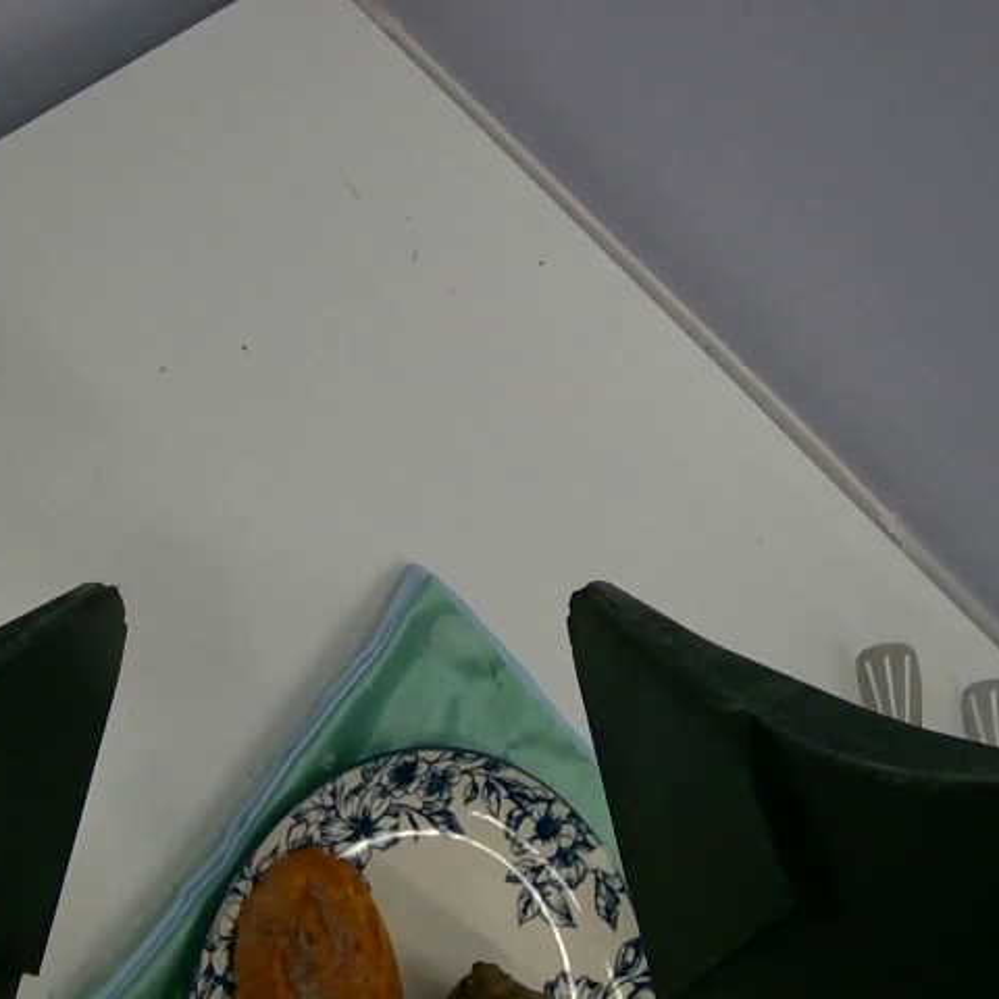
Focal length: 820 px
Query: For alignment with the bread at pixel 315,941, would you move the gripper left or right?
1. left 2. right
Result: 1. left
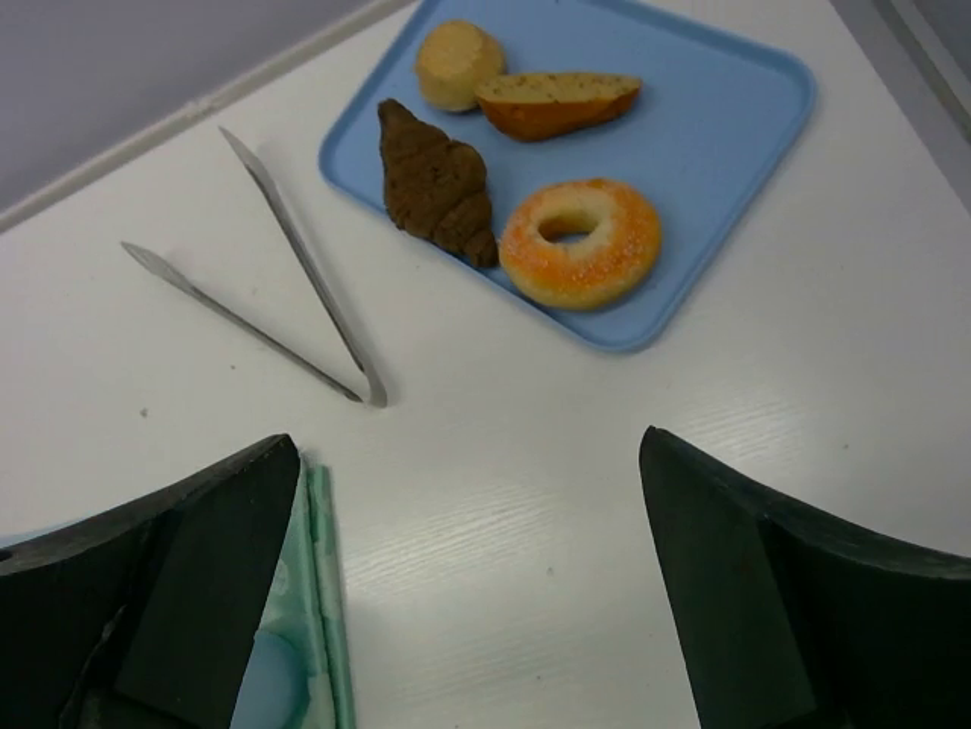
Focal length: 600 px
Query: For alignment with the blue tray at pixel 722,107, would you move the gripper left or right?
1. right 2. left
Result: 1. right
